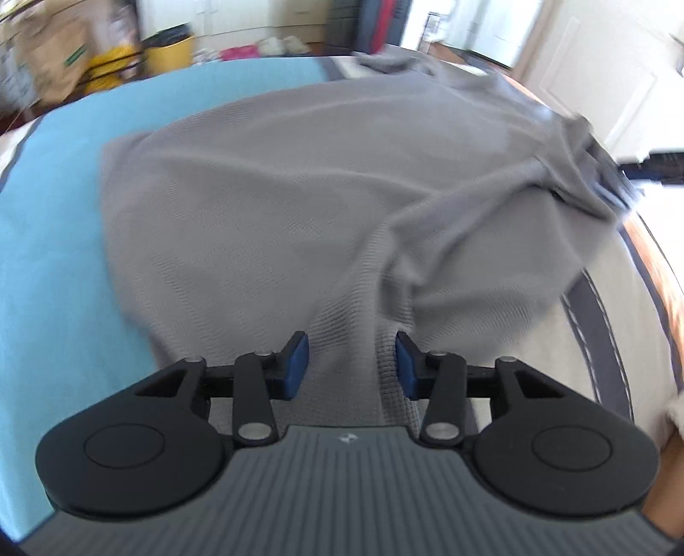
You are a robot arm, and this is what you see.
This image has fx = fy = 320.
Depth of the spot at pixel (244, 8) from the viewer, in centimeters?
116.2 centimeters

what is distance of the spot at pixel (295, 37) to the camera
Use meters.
1.432 meters

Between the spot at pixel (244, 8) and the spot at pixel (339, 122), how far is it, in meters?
1.560 meters

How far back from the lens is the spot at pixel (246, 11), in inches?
46.5 inches

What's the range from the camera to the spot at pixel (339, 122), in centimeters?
29.8 centimeters

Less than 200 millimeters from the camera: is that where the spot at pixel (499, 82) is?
no

